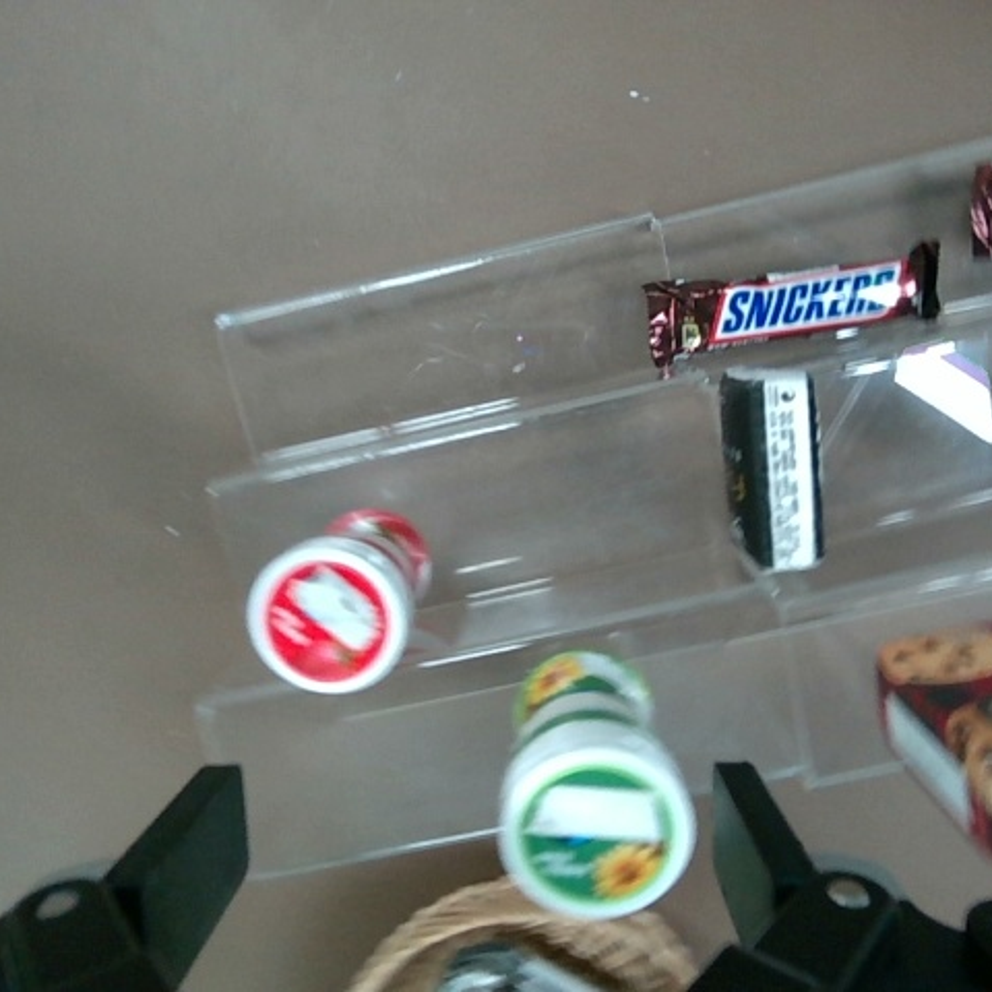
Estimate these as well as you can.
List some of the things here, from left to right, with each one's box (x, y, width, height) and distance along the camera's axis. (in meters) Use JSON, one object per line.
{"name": "white red-labeled container", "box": [246, 508, 186, 186], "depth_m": 0.282}
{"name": "woven basket", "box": [349, 878, 347, 114], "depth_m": 0.469}
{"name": "white red-labeled container", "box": [498, 651, 198, 269], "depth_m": 0.224}
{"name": "Snickers candy bar", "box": [643, 242, 297, 128], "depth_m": 0.389}
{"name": "black box", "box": [719, 368, 104, 202], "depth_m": 0.296}

